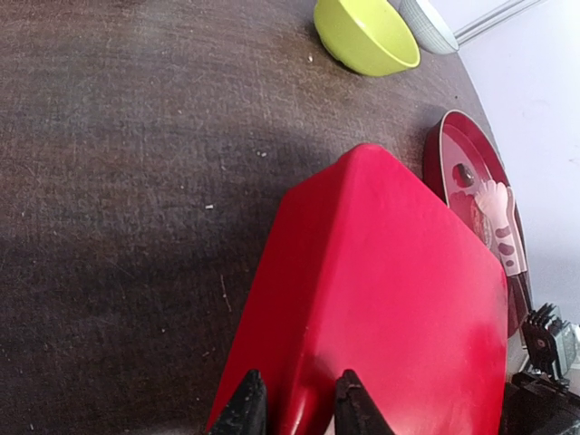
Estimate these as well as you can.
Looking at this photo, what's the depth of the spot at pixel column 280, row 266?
The spot at pixel column 280, row 266 sits about 12.9cm away.
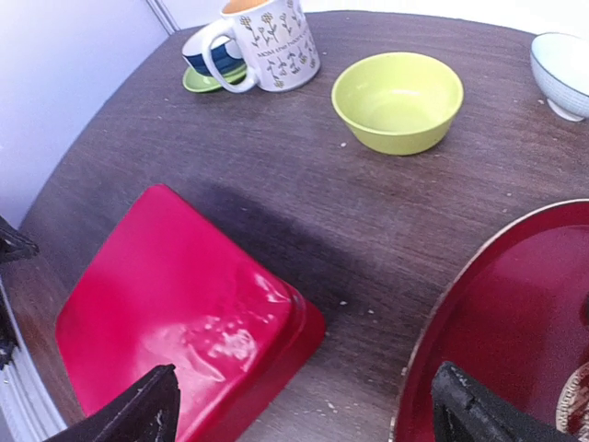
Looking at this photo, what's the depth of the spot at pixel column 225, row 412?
The spot at pixel column 225, row 412 sits about 14.9cm away.
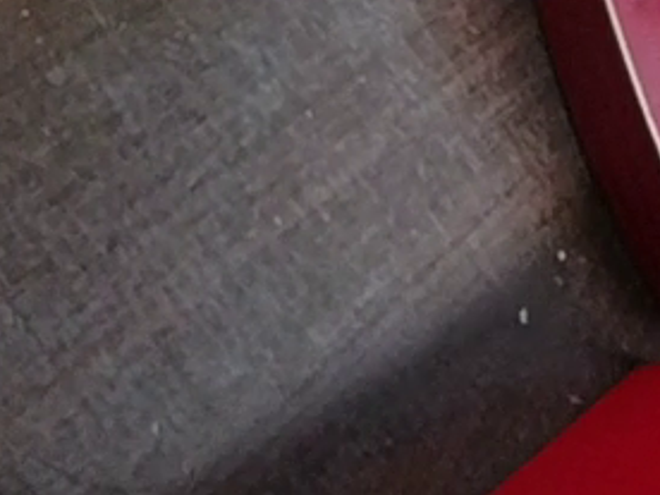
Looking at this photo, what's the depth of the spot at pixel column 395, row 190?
The spot at pixel column 395, row 190 sits about 16.4cm away.
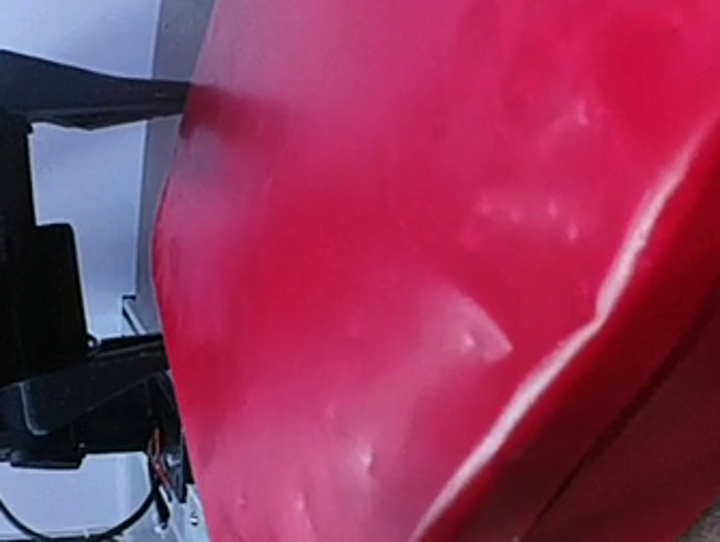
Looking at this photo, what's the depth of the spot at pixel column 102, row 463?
The spot at pixel column 102, row 463 sits about 78.1cm away.
